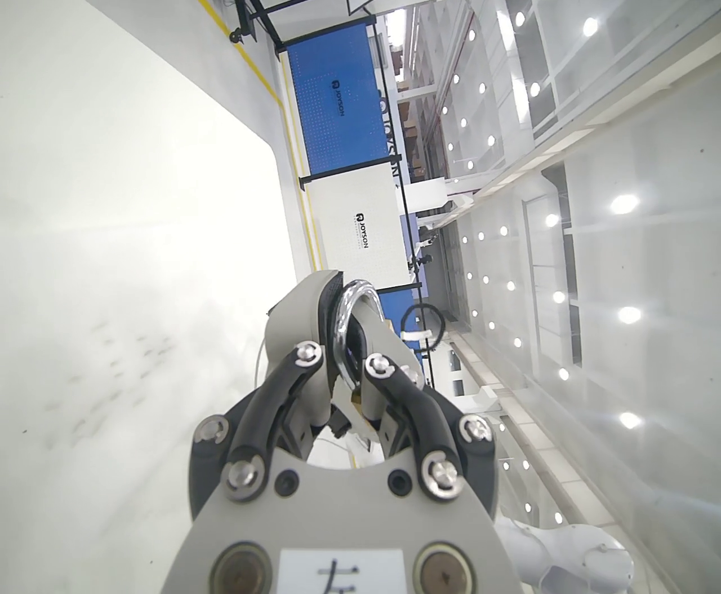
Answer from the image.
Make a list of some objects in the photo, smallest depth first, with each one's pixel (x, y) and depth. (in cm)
- blue partition panel: [333, 74], 259.5 cm
- white partition panel: [356, 213], 281.6 cm
- blue partition panel: [395, 304], 297.7 cm

